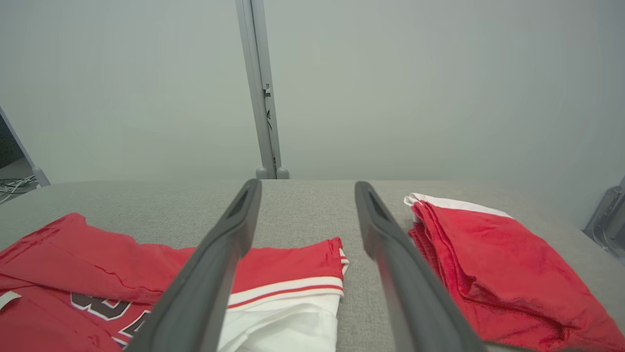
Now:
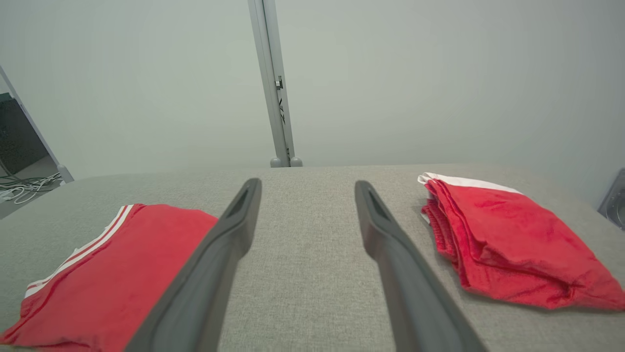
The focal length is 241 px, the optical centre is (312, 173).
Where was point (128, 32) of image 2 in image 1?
[110, 32]
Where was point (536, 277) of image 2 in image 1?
[528, 316]
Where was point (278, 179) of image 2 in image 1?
hidden
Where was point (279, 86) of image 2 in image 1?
[267, 93]
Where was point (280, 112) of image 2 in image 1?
[267, 119]
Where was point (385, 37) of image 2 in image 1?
[376, 49]
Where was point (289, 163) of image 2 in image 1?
[275, 174]
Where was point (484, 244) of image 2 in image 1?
[473, 280]
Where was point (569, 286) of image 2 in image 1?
[563, 327]
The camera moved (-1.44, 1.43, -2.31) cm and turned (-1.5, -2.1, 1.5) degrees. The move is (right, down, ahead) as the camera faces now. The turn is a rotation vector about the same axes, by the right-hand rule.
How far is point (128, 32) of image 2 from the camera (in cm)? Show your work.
Match in image 1: (110, 32)
Lens distortion: too large to triangulate
Depth by eye ≈ 67.6 cm
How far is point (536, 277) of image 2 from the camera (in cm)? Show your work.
Match in image 1: (528, 316)
Lens distortion: too large to triangulate
Depth by eye ≈ 21.1 cm
